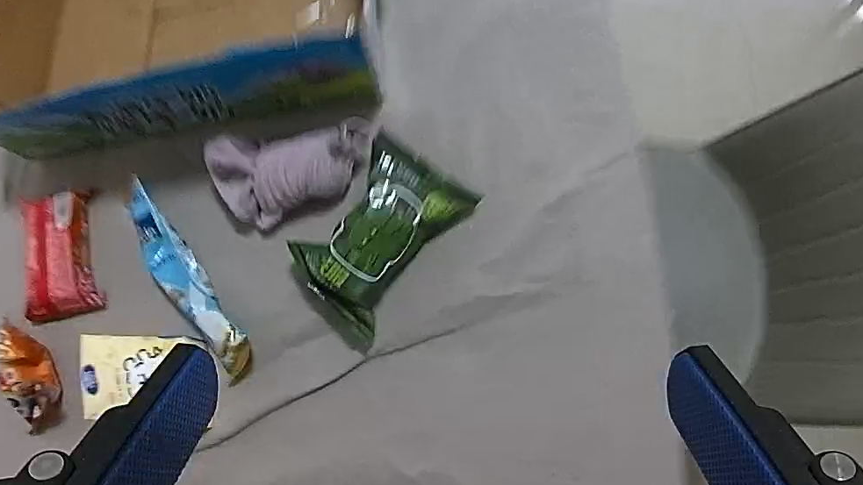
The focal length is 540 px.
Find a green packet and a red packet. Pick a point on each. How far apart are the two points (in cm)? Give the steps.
Green packet: at (385, 231), depth: about 35.2 cm
Red packet: at (61, 257), depth: about 34.9 cm
Difference in the image plane: about 26.4 cm
Depth difference = 35.2 - 34.9 = 0.3 cm
Straight-line distance = sqrt(difference in the image plane^2 + depth difference^2) = sqrt(26.4^2 + 0.3^2) = 26.4 cm
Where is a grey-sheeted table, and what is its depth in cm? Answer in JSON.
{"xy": [491, 301], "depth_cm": 35.0}
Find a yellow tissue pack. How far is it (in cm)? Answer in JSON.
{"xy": [122, 375], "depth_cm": 33.3}
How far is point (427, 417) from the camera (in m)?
0.329
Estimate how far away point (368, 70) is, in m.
0.333
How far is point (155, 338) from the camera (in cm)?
34.4
